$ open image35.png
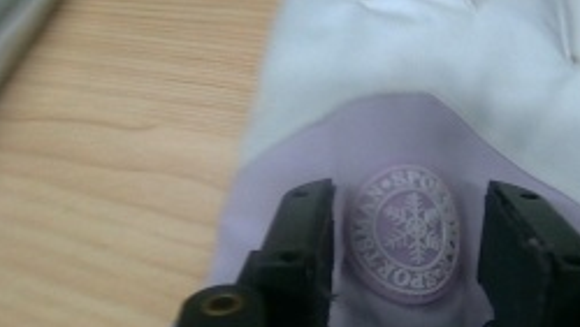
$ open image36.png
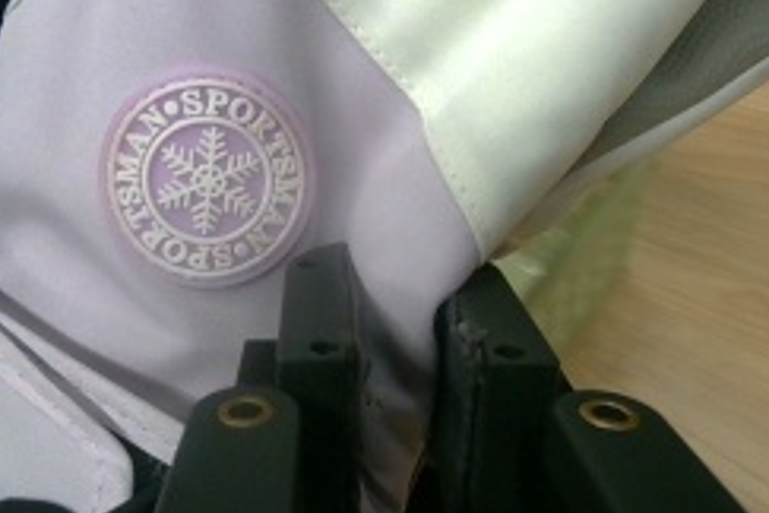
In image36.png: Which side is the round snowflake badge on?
Left
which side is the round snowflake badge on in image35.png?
Right
